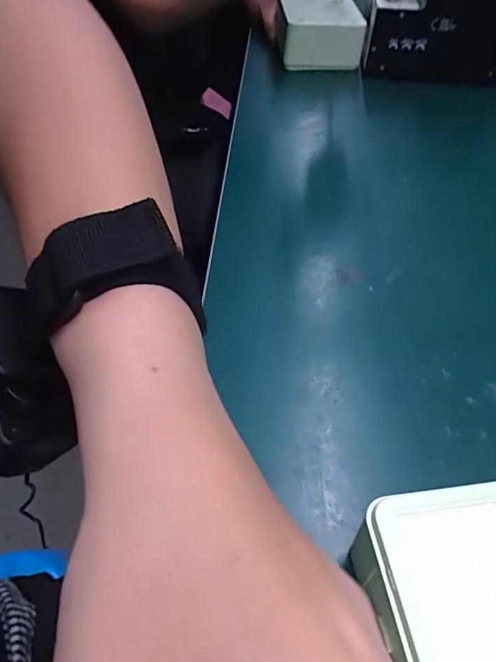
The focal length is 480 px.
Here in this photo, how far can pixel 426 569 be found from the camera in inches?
7.94

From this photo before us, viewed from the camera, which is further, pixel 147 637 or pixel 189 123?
pixel 189 123

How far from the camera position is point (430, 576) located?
201 millimetres

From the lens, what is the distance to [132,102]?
0.243m

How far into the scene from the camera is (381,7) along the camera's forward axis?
1.950ft

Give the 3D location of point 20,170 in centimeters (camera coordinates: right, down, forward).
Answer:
(-13.4, -9.5, 27.8)

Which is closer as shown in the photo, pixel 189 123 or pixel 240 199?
pixel 240 199

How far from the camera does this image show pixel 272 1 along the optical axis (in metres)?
0.727

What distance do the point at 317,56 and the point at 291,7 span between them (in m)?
0.120

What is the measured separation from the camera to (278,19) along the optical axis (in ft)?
2.345

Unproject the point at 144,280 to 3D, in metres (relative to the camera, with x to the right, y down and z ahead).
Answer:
(-0.030, -0.015, 0.138)

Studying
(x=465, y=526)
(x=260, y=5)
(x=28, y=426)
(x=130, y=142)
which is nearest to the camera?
(x=28, y=426)

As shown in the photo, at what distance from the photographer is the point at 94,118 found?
0.808 feet

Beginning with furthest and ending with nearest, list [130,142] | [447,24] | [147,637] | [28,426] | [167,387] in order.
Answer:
[447,24], [130,142], [28,426], [167,387], [147,637]

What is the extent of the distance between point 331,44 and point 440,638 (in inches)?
26.38

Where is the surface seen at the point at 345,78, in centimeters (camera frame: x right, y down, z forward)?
(13.3, -34.7, 65.0)

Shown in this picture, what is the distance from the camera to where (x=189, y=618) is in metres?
0.102

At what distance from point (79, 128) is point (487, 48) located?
586mm

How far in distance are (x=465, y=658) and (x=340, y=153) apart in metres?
0.567

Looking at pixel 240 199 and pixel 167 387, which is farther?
pixel 240 199

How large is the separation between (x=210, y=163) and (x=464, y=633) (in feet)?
2.324

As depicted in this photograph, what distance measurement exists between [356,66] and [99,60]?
556 mm

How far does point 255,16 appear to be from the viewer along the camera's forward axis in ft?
2.301
